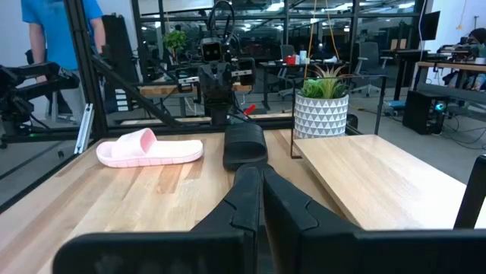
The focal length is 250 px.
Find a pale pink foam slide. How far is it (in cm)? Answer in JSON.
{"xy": [137, 151], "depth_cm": 54.1}
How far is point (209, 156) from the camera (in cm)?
59.5
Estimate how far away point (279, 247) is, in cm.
7.7
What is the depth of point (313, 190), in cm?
44.0
